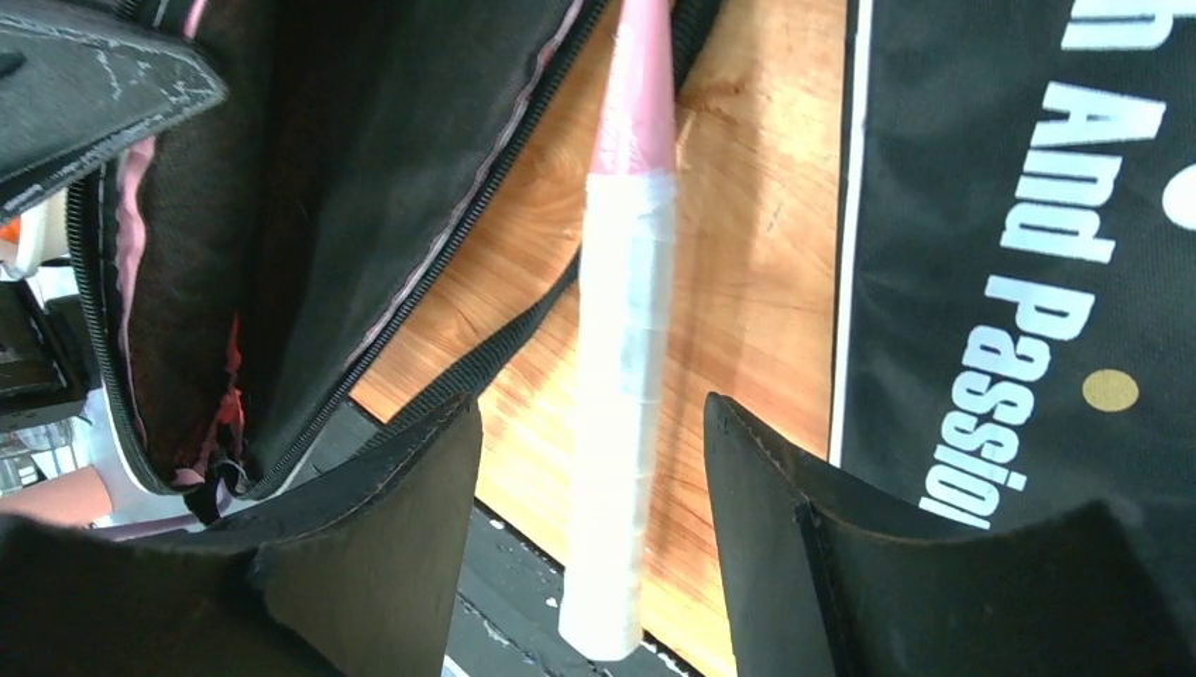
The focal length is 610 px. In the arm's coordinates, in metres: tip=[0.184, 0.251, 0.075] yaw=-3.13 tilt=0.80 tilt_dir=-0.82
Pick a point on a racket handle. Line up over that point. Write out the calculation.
Racket handle: at (629, 232)
Spot straight below the gripper: (628, 373)
Gap right in the picture ≈ 0.001 m
Gap up in the picture ≈ 0.040 m
Picture right, in the arm's axes = (cos(yaw), sin(yaw)) = (cos(-3.13), sin(-3.13)) = (-1.000, -0.012)
Picture up, in the arm's axes = (-sin(yaw), cos(yaw)) = (0.012, -1.000)
Move = gap right × picture right + gap up × picture up = 0.001 × (-1.000, -0.012) + 0.040 × (0.012, -1.000) = (-0.001, -0.040) m
New position = tip + move = (0.184, 0.251) + (-0.001, -0.040) = (0.183, 0.211) m
Length of the move = √((-0.001)² + (-0.040)²) = 0.040 m
Lined up to begin with (within 0.02 m)? 0.040 ≥ 0.02, so no
